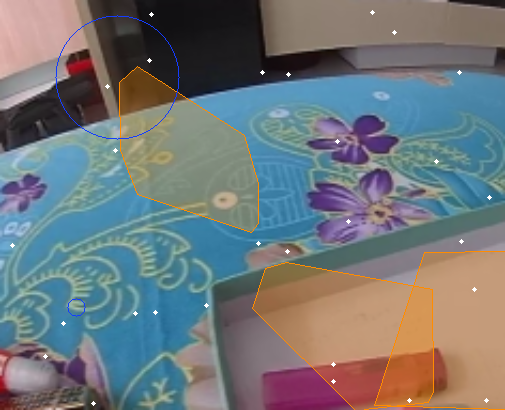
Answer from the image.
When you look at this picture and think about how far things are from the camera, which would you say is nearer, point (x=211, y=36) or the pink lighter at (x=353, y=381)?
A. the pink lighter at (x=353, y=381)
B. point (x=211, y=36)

A

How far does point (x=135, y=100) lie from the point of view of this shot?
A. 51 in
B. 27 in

A

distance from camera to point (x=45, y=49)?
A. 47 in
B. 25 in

A

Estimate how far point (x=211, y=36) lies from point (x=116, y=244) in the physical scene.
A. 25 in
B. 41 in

B

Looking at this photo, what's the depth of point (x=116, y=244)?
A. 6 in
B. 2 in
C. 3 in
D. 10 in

D

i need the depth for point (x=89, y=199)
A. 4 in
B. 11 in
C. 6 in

B

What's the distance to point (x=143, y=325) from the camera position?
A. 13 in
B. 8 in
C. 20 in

B

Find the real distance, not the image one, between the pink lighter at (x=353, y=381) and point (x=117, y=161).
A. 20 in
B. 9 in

B

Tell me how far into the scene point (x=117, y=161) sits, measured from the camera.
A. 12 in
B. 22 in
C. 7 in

A

